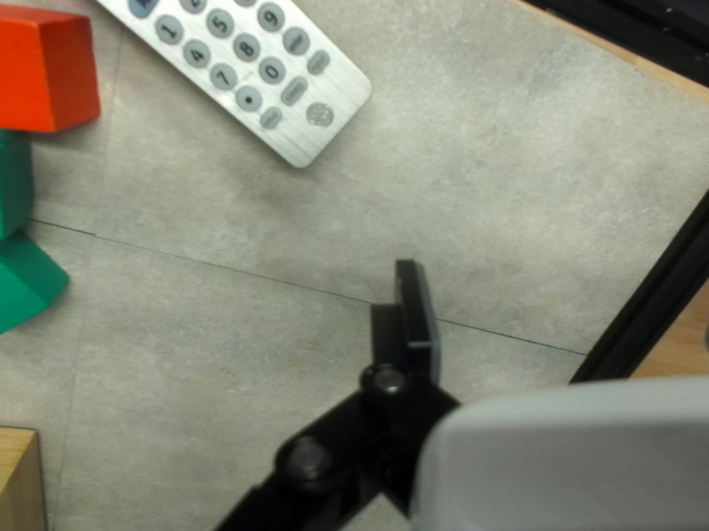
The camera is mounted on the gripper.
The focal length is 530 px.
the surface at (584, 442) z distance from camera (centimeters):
7.2
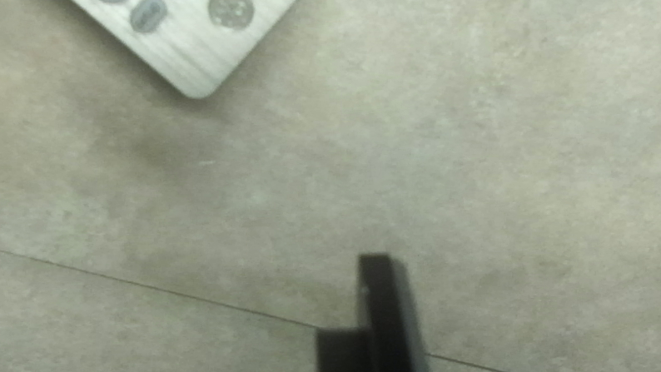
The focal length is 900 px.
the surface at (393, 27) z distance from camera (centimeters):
25.1
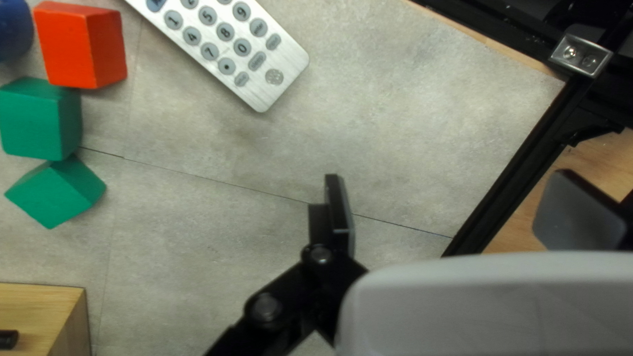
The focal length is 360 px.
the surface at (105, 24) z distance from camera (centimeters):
19.6
